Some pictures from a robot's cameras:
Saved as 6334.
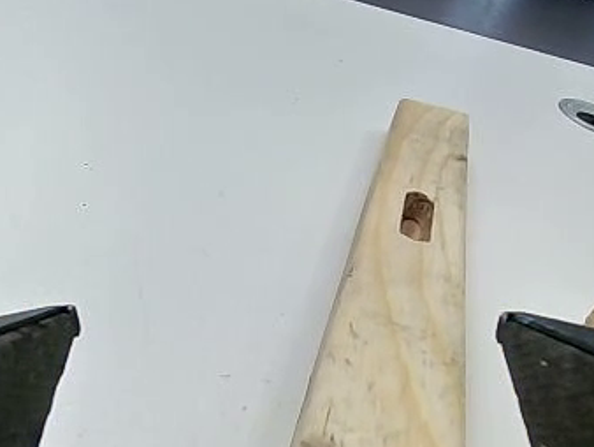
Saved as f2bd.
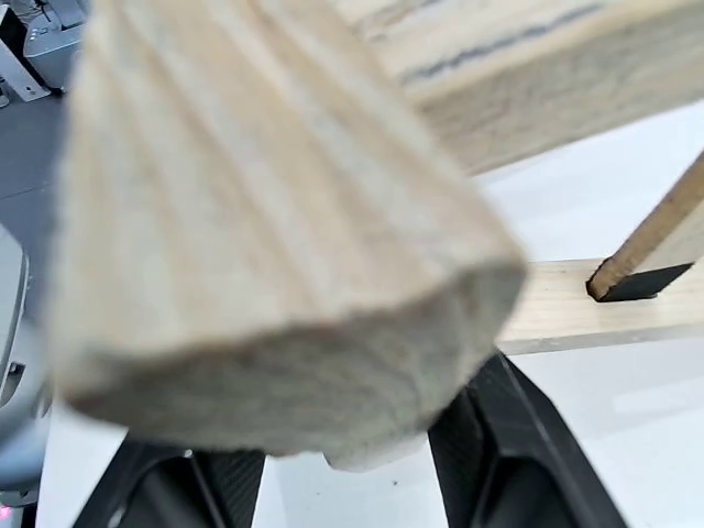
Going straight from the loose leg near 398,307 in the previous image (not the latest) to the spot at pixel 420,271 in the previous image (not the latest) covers 2 cm.
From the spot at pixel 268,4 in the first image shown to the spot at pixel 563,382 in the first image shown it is 38 cm.
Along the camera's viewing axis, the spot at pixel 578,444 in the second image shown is 6 cm out.
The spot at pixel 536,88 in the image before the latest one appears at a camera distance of 41 cm.
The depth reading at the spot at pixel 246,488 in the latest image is 7 cm.
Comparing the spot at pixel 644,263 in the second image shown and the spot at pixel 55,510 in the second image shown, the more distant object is the spot at pixel 55,510 in the second image shown.
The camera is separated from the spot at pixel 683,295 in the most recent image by 11 cm.
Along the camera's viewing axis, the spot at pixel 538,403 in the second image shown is 6 cm out.
